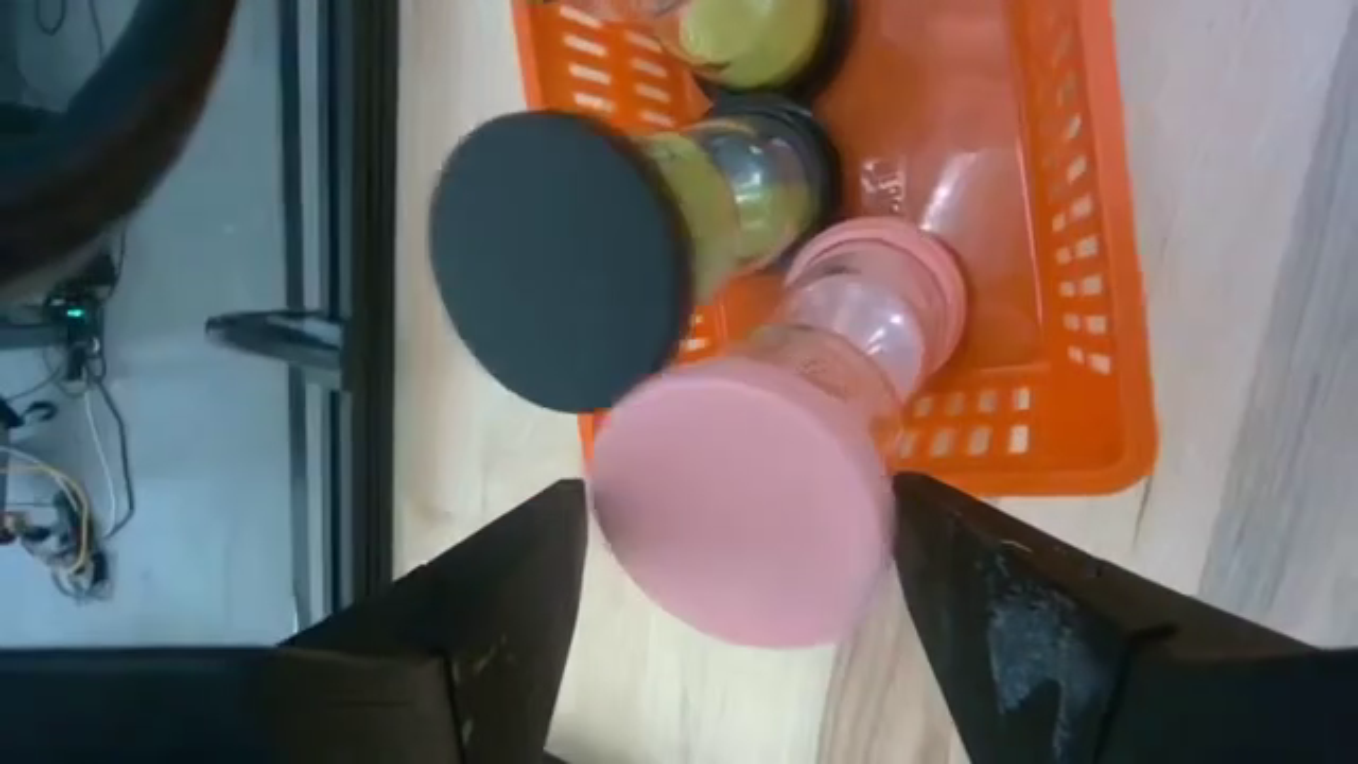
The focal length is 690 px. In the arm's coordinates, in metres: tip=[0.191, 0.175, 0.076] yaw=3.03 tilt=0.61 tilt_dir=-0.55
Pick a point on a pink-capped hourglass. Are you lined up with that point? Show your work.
Pink-capped hourglass: at (796, 404)
Going straight down, the gripper lands at: (746, 508)
Gap right in the picture ≈ 0.013 m
Gap up in the picture ≈ 0.019 m
Picture right, in the arm's axes = (cos(yaw), sin(yaw)) = (cos(3.03), sin(3.03)) = (-0.994, 0.111)
Picture up, in the arm's axes = (-sin(yaw), cos(yaw)) = (-0.111, -0.994)
Move = gap right × picture right + gap up × picture up = 0.013 × (-0.994, 0.111) + 0.019 × (-0.111, -0.994) = (-0.015, -0.017) m
Target = tip + move = (0.191, 0.175) + (-0.015, -0.017) = (0.176, 0.158) m
Distance to move = √((-0.015)² + (-0.017)²) = 0.023 m
Lined up (within 0.02 m)? 0.023 ≥ 0.02, so no
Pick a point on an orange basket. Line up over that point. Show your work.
Orange basket: at (1061, 319)
Going straight down, the gripper lands at: (746, 508)
Gap right in the picture ≈ 0.038 m
Gap up in the picture ≈ 0.029 m
Picture right, in the arm's axes = (cos(yaw), sin(yaw)) = (cos(3.03), sin(3.03)) = (-0.994, 0.111)
Picture up, in the arm's axes = (-sin(yaw), cos(yaw)) = (-0.111, -0.994)
Move = gap right × picture right + gap up × picture up = 0.038 × (-0.994, 0.111) + 0.029 × (-0.111, -0.994) = (-0.041, -0.025) m
Target = tip + move = (0.191, 0.175) + (-0.041, -0.025) = (0.150, 0.150) m
Distance to move = √((-0.041)² + (-0.025)²) = 0.048 m
Lined up before the move (within 0.02 m)? 0.048 ≥ 0.02, so no
